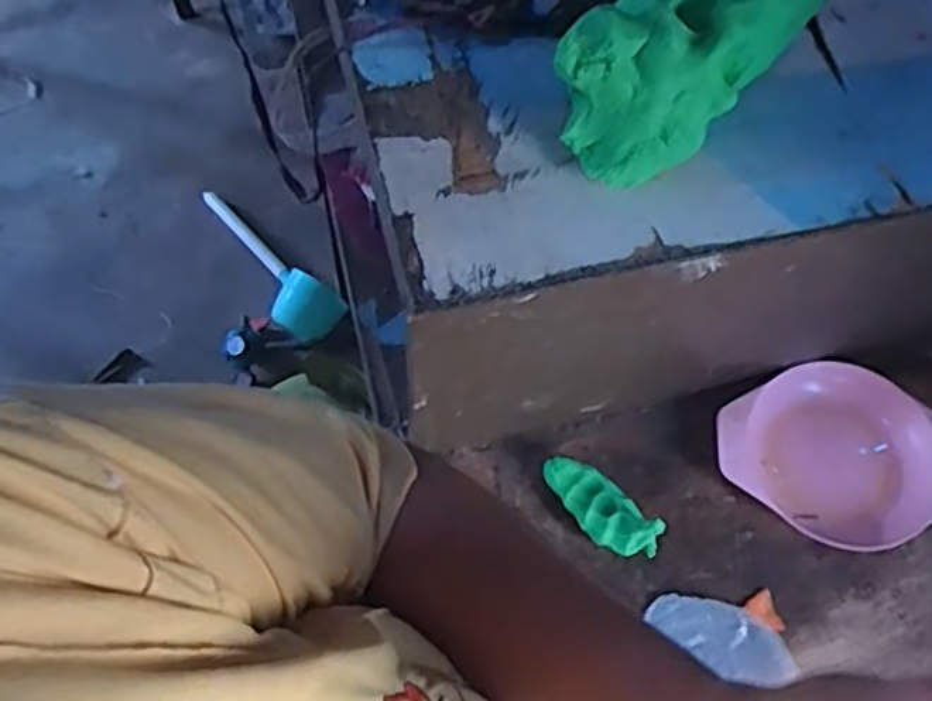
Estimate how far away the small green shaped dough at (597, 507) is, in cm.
62.5
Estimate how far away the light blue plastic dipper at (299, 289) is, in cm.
155.5
